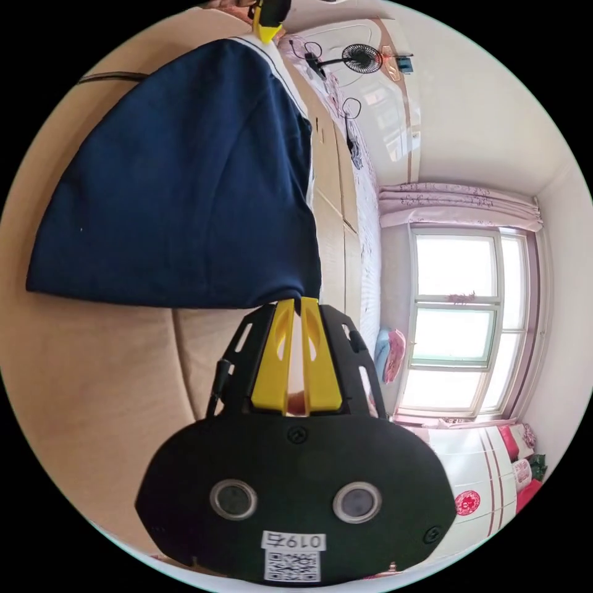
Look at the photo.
Prompt: Checking: how far is the point at (212,340) from my camera right now (m)?
Response: Measured from the camera, the point at (212,340) is 0.20 metres away.

Prompt: Camera-to-point at (419,335) range (m)?
Response: The point at (419,335) is at a depth of 2.77 metres.

Prompt: At what distance from the camera does the point at (386,245) appear (m)?
Response: In camera coordinates, the point at (386,245) has a depth of 2.79 metres.

